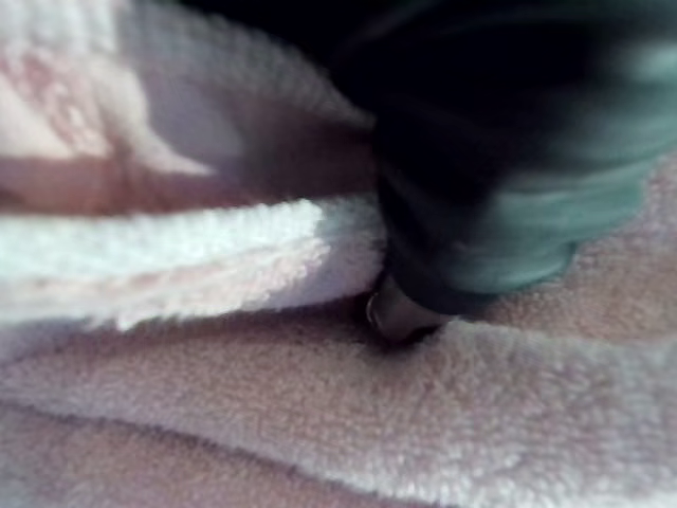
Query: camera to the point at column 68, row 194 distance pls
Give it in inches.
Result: 3.6 in
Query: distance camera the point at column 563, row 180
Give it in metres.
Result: 0.068 m
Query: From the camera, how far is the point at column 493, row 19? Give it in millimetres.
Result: 52 mm
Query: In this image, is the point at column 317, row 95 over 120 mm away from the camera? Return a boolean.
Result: False
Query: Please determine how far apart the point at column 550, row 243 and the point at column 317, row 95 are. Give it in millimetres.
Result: 72 mm
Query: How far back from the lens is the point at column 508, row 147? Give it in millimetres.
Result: 65 mm
